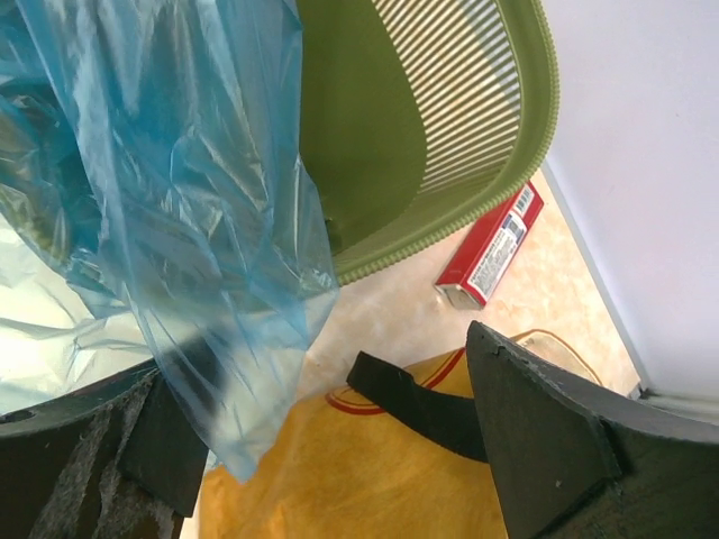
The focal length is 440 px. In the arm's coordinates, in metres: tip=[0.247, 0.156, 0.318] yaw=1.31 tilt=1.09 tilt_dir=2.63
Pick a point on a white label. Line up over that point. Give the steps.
White label: pixel (485, 277)
Where the gripper would land: (212, 339)
Error right in the picture ≈ 0.288 m
Error up in the picture ≈ 0.072 m
Picture right, in the arm's axes = (cos(yaw), sin(yaw)) = (cos(1.31), sin(1.31)) = (0.258, 0.966)
Picture up, in the arm's axes = (-sin(yaw), cos(yaw)) = (-0.966, 0.258)
Move = error right × picture right + error up × picture up = 0.288 × (0.258, 0.966) + 0.072 × (-0.966, 0.258) = (0.005, 0.297) m
Goal = tip + move = (0.247, 0.156) + (0.005, 0.297) = (0.252, 0.453) m
Distance to move = √(0.005² + 0.297²) = 0.297 m
Lined up to begin with (within 0.02 m)? 0.297 ≥ 0.02, so no
